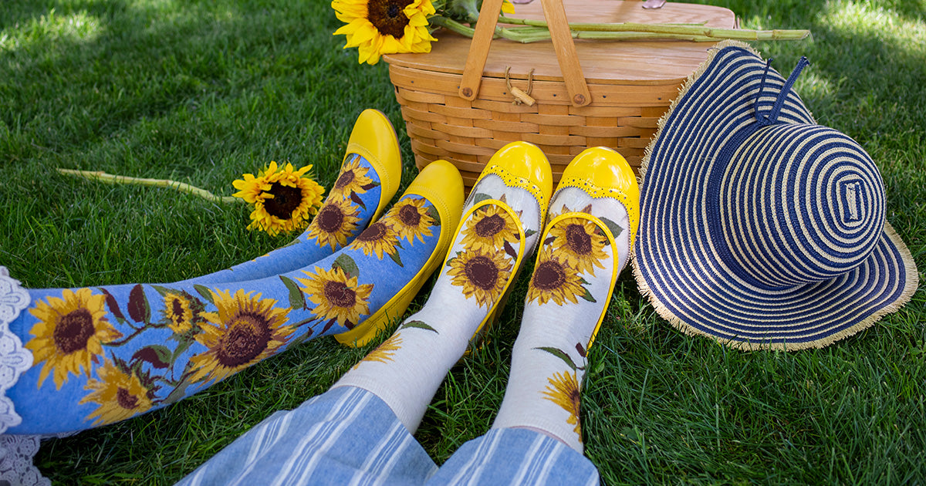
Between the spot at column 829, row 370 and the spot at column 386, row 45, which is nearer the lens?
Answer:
the spot at column 829, row 370
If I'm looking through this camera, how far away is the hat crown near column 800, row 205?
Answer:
roughly 69.9 cm
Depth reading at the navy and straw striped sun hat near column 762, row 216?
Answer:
roughly 73.1 cm
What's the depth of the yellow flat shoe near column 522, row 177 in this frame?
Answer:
roughly 86.2 cm
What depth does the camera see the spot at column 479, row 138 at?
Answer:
roughly 94.6 cm
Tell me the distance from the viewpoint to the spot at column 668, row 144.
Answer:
roughly 82.9 cm
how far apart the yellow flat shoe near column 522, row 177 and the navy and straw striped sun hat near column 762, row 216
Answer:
roughly 27.7 cm
